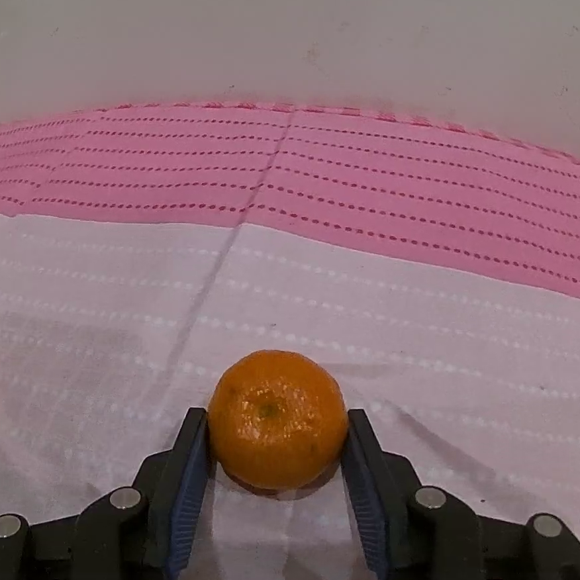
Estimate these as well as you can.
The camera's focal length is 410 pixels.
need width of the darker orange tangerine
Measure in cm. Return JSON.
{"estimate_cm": 4.1}
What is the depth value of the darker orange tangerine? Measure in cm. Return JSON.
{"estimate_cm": 11.2}
